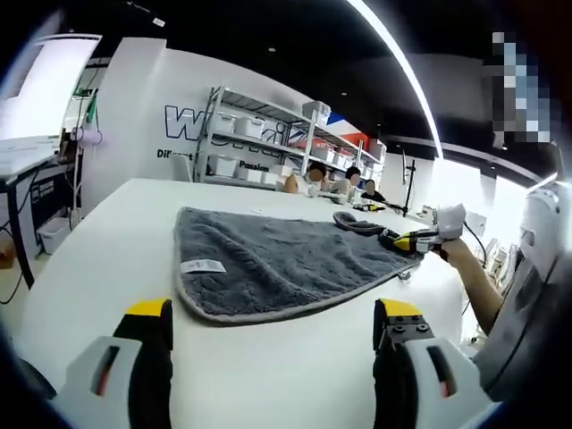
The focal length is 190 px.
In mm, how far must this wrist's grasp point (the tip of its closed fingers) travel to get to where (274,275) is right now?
85

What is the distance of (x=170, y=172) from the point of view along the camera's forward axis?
2.21 meters

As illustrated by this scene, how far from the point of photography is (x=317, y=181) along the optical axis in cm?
209.4

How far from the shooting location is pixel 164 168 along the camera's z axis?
2147mm

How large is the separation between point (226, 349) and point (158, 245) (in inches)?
7.64

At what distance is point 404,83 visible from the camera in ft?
6.90

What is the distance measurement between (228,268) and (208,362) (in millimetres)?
126

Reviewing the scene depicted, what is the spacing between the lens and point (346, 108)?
11.512 feet

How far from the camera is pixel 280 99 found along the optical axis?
2829 mm

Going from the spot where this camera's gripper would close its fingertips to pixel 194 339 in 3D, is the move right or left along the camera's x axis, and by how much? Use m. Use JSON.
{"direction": "left", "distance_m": 0.063}

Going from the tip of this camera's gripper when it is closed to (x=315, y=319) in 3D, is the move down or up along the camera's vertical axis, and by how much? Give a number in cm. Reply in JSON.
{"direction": "down", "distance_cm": 5.1}

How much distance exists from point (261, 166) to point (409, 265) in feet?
9.61

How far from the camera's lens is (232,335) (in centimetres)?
12.6

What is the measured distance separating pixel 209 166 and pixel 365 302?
7.807 feet

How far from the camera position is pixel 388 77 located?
6.950 feet

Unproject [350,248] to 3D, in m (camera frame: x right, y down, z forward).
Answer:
(0.147, 0.068, 0.374)

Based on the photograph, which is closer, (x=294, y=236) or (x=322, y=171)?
(x=294, y=236)

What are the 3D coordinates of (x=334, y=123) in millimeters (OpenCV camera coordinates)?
(1219, -2083, 3798)

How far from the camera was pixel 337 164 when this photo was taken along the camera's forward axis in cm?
330.5

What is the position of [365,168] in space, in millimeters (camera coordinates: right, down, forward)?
(2121, -1192, 4324)

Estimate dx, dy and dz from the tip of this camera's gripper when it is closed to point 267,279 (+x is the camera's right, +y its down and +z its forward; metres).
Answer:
(-0.012, 0.020, 0.076)

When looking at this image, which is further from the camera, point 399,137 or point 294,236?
point 399,137

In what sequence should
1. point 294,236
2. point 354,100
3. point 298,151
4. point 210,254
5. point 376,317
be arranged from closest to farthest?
point 376,317 → point 210,254 → point 294,236 → point 298,151 → point 354,100

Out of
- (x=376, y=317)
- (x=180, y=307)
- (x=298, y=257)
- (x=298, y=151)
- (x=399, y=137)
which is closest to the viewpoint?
(x=376, y=317)

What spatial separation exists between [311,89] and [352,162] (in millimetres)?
1766

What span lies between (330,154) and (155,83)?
9.968ft

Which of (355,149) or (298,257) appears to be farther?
(355,149)
